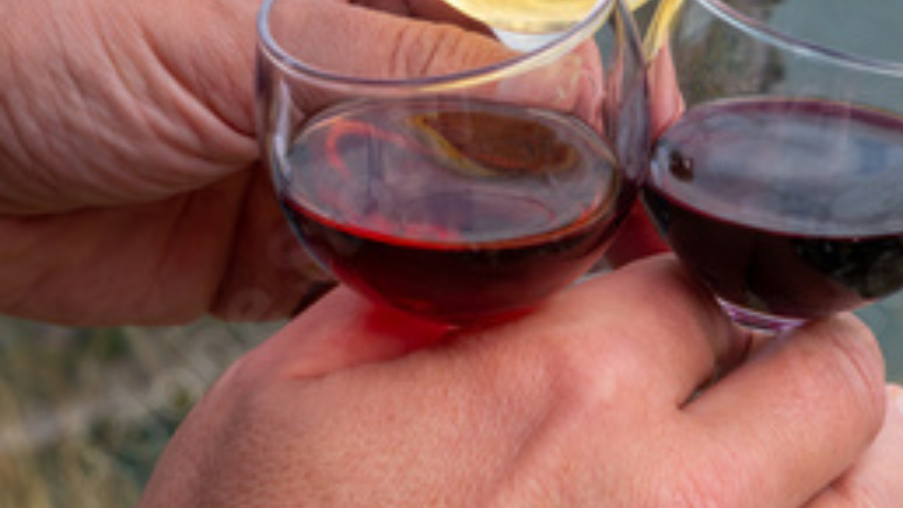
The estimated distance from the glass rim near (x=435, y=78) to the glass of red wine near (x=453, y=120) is 0.01 m.
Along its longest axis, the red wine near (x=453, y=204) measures 0.06 m.
